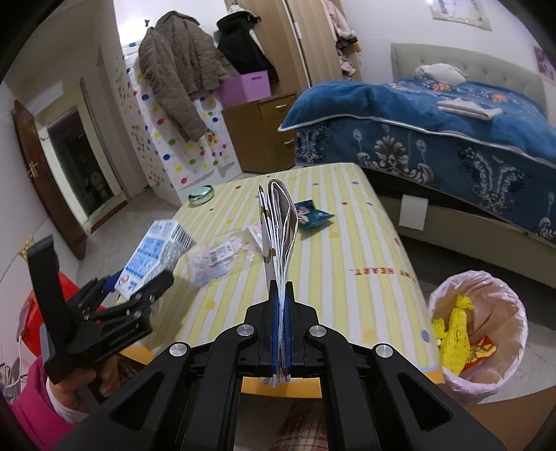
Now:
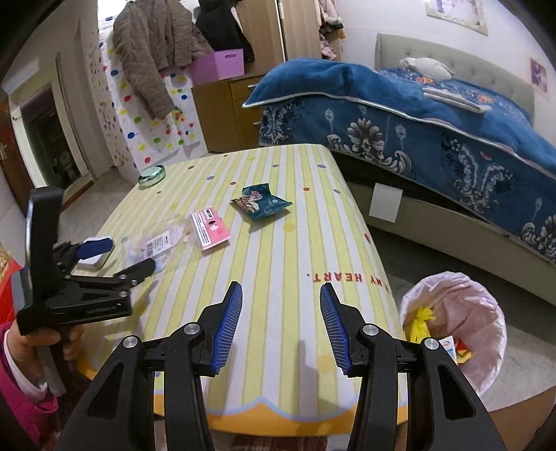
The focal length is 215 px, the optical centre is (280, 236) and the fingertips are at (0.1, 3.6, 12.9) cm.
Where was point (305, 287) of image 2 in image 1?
[350, 281]
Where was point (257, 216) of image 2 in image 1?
[307, 227]
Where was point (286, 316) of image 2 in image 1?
[336, 304]
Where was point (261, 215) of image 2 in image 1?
[310, 226]
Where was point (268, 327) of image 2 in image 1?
[323, 312]
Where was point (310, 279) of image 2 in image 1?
[353, 273]
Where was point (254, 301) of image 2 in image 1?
[310, 294]
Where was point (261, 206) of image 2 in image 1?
[310, 219]
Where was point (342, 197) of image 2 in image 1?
[375, 209]
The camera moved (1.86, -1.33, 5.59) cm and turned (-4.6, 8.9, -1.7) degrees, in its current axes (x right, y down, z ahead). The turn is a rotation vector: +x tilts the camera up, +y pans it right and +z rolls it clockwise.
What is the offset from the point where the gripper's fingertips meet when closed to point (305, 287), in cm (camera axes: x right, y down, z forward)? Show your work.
In image 1: (350, 281)
Lens distortion: too large to triangulate
Depth ≈ 18.8 cm
Right of the camera ≈ 2.2 cm
Down from the camera ≈ 4.7 cm
Offset = (right, down, depth) − fingertips = (2.2, 4.7, 18.8) − (0.1, 3.6, 12.9) = (2.1, 1.1, 5.9) cm
Is that point where the fingertips would close? no
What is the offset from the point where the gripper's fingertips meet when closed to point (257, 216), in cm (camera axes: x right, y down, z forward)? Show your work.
In image 1: (307, 227)
Lens distortion: small
With the camera's turn undone = (307, 227) rotated by (4.6, -8.9, 1.7) degrees = (274, 210)
Disparity in x = 274 − 257 = 17 px
Pixels from centre = 274 − 280 = -6 px
Depth = (focal length × move right − pixels from centre × move ahead) / disparity = (215 × 1.86 − (-6) × 5.59) / 17 = (399.9 − (-33.54)) / 17 = 433.44 / 17 = 25.5 cm
Right of the camera = (x − centre x) × depth / focal length = (257 − 280) × 25.5 / 215 = -2.7 cm
Down from the camera = (y − centre y) × depth / focal length = (216 − 236) × 25.5 / 215 = -2.4 cm
Offset = (right, down, depth) − fingertips = (-2.7, -2.4, 25.5) − (0.1, 3.6, 12.9) = (-2.8, -6.0, 12.6) cm
Is that point where the fingertips would close? no
